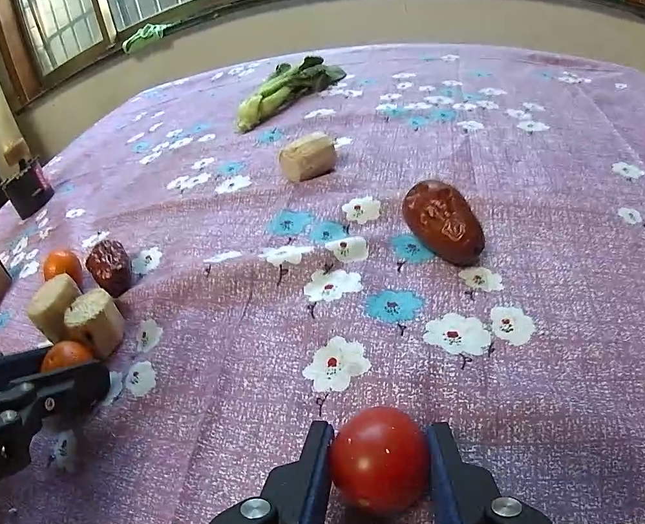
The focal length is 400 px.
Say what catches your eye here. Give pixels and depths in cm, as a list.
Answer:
- red tomato (380, 461): 9.6 cm

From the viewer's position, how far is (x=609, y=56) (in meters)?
0.854

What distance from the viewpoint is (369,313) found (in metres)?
0.166

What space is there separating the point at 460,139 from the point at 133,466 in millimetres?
287

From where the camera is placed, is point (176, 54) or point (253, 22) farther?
point (176, 54)

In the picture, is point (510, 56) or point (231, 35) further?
point (231, 35)

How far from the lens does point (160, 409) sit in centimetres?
15.1

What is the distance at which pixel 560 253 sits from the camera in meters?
0.170

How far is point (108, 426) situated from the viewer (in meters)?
0.149

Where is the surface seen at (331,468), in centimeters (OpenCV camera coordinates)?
(0.2, 5.9, 10.4)

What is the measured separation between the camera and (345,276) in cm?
18.6

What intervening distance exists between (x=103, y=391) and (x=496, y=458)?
170 millimetres

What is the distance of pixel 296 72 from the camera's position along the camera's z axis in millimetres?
425

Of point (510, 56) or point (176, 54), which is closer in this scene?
point (510, 56)

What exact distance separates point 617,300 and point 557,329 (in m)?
0.039

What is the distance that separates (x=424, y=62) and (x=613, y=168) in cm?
30.4

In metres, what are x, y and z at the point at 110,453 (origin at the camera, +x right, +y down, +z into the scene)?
(-0.095, 0.076, 0.140)

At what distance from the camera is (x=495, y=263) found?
6.85 inches
